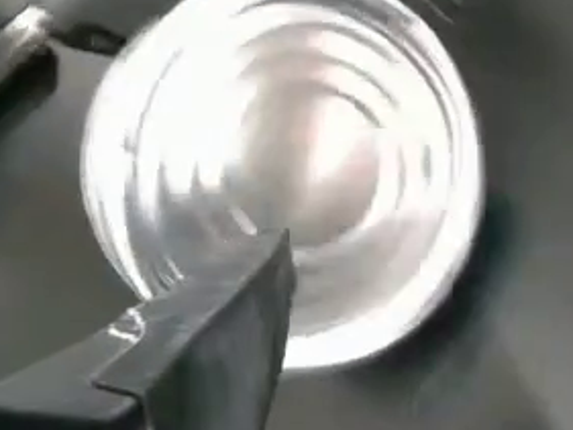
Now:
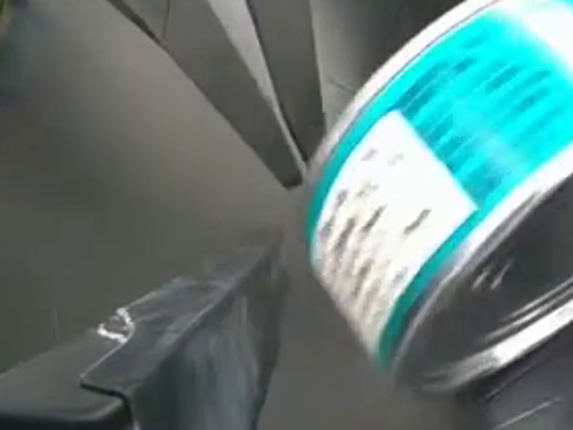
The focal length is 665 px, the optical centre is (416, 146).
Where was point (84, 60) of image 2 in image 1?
[73, 143]
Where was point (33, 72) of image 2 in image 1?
[32, 156]
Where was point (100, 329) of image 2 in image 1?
on the gripper
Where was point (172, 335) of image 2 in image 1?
on the gripper
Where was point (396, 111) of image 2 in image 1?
moved
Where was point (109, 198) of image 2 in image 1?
[80, 273]
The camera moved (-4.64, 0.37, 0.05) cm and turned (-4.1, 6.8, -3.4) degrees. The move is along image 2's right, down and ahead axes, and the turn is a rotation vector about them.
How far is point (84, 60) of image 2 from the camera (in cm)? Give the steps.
Same point in image 1: (73, 143)
Lens distortion: small
With the camera's turn undone = (73, 143) rotated by (4.1, -6.8, 3.4) degrees = (-33, 69)
Parallax in x = -33 − 84 = -117 px
Pixels from centre = -33 − 416 = -449 px
Depth = (focal length × move right − pixels from centre × move ahead) / parallax = (665 × (-4.64) − (-449) × 0.05) / (-117) = (-3085.6 − (-22.45)) / (-117) = -3063.15 / (-117) = 26.2 cm
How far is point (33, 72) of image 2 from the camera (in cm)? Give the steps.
Same point in image 1: (32, 156)
Lens distortion: small
With the camera's turn undone = (32, 156) rotated by (4.1, -6.8, 3.4) degrees = (-81, 80)
Parallax in x = -81 − 33 = -114 px
Pixels from centre = -81 − 416 = -497 px
Depth = (focal length × move right − pixels from centre × move ahead) / parallax = (665 × (-4.64) − (-497) × 0.05) / (-114) = (-3085.6 − (-24.85)) / (-114) = -3060.75 / (-114) = 26.8 cm
